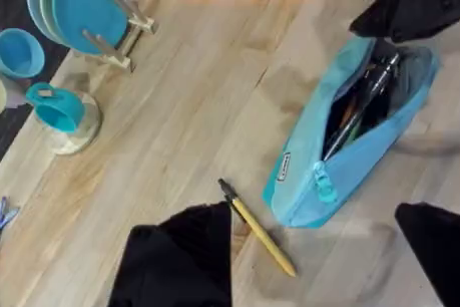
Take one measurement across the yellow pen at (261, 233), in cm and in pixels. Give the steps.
Real size ≈ 14.8 cm
Edges: (219, 179), (295, 276)
Size in pixels = √((295 - 219)² + (276 - 179)²) = 123 px
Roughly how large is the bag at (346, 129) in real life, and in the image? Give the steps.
Real size ≈ 22.8 cm
Edges: (285, 224), (400, 47)
Size in pixels = √((400 - 285)² + (224 - 47)²) = 211 px
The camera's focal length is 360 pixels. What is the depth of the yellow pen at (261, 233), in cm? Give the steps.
Distance = focal length × real size / size in pixels = 360 × 14.8 / 123 = 43.3 cm
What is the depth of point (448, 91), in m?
0.416
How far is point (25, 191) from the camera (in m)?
0.549
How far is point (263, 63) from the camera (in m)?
0.487
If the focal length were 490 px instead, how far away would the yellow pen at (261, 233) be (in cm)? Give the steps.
Distance = focal length × real size / size in pixels = 490 × 14.8 / 123 = 59.0 cm
